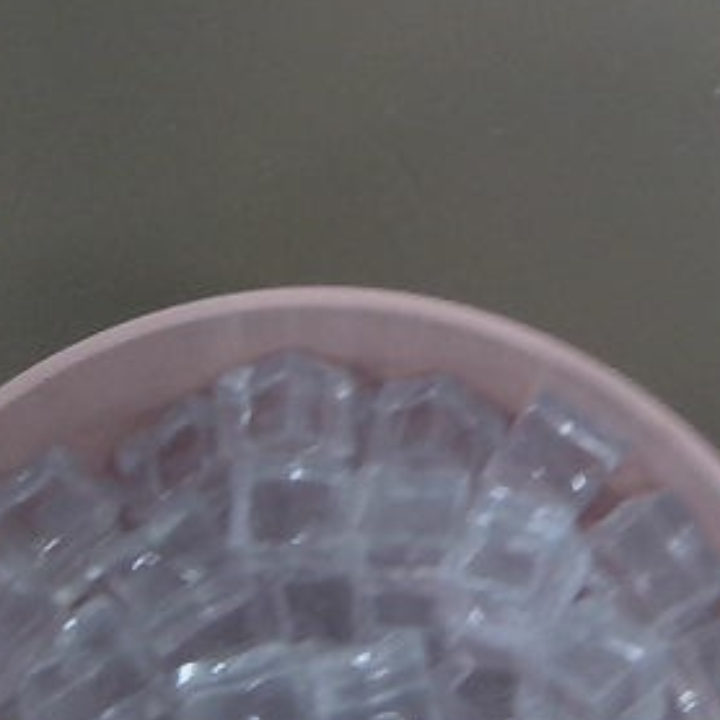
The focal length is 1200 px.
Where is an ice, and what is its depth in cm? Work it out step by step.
Position in the image: (555, 459)
Opposite edges: (509, 433), (597, 492)
Apparent size = √((597 − 509)² + (492 − 433)²) = 106 px
Actual size ≈ 2.2 cm
Distance = focal length × actual size ÷ apparent size = 1200 × 2.2 ÷ 106 = 24.9 cm
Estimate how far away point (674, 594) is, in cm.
24.3
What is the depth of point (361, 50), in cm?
33.7
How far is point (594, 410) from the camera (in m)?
0.25
